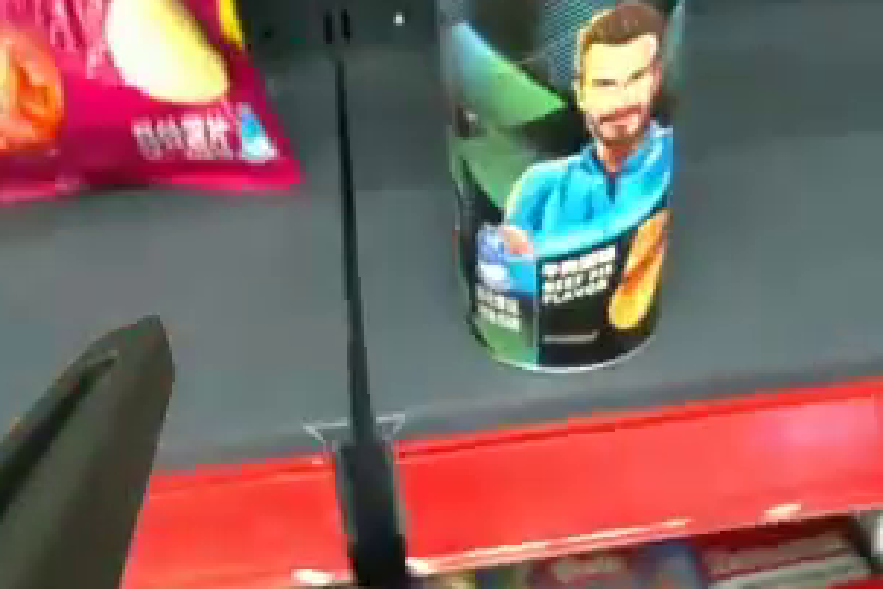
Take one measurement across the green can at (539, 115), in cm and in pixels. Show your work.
True size ≈ 5.7 cm
Edge pixels: (453, 115), (671, 115)
Size in pixels = 671 - 453 = 218 px
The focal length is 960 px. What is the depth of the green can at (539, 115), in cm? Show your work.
Distance = focal length * true size / size in pixels = 960 * 5.7 / 218 = 25.1 cm
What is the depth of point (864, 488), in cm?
28.9
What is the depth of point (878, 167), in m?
0.375
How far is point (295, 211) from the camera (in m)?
0.377
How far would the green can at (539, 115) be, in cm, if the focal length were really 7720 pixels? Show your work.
Distance = focal length * true size / size in pixels = 7720 * 5.7 / 218 = 201.9 cm
